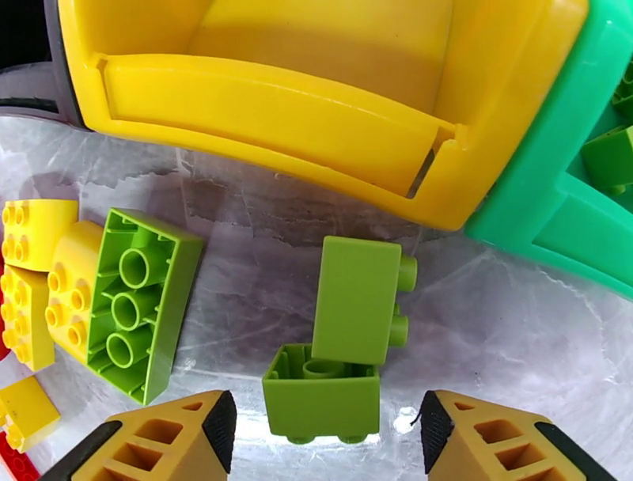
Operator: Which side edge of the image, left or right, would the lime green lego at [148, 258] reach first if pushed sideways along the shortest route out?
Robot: left
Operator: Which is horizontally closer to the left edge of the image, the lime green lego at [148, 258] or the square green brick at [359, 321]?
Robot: the lime green lego
